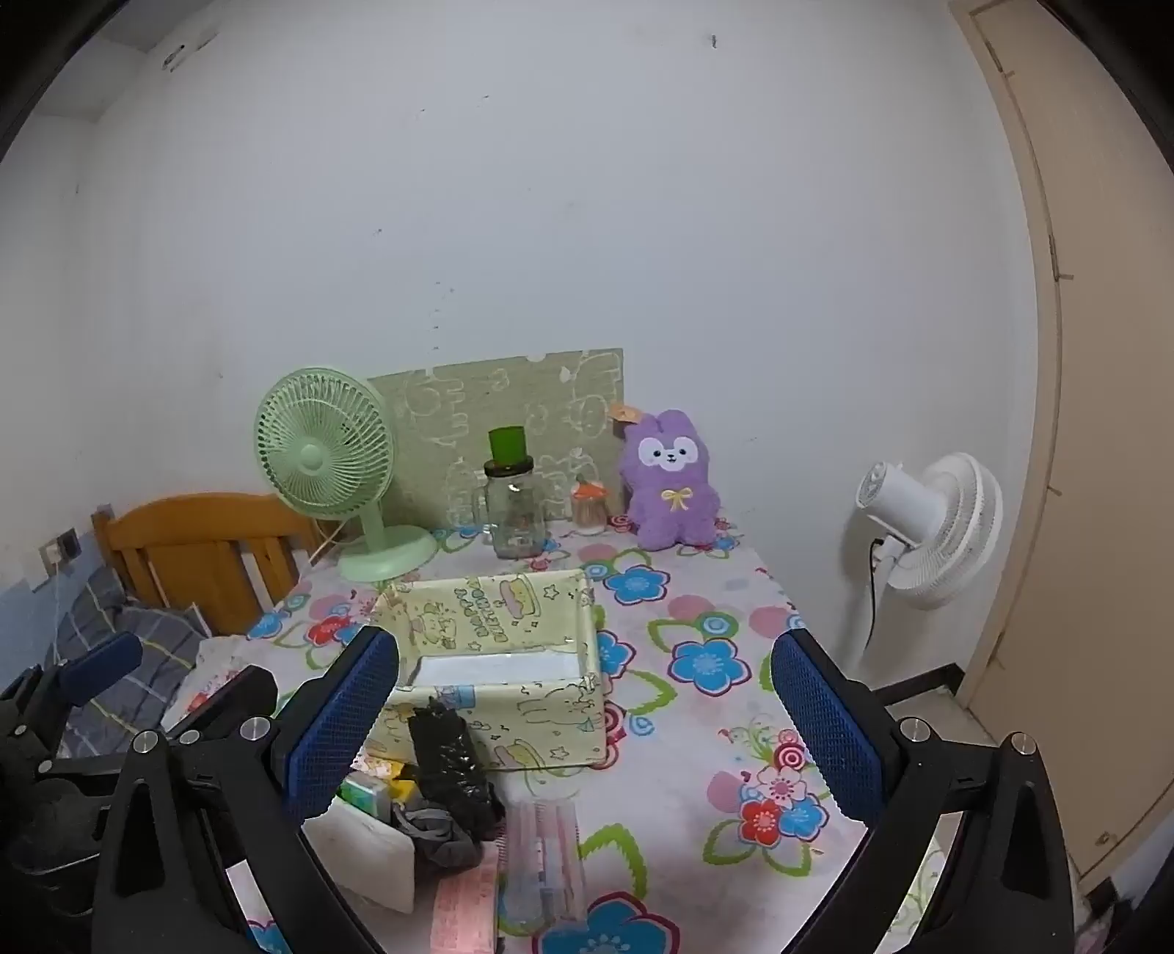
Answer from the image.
Query: Panning a tight window horizontally from the green desk fan seen at 327,455 toward the purple plush rabbit: is that a pan to the right or left?
Result: right
Query: Pushing the white floor fan seen at 932,528 in a straight line until it touches the green lid: which way does the white floor fan seen at 932,528 travel in the camera's view, left or right?
Result: left
Query: If the purple plush rabbit and the white floor fan seen at 932,528 were both pushed leftward across the camera's view, which of the white floor fan seen at 932,528 or the purple plush rabbit would be in the lead?
Result: the purple plush rabbit
Query: Would nudging the camera leftward bring the green desk fan seen at 327,455 closer to the middle of the view?
Result: yes
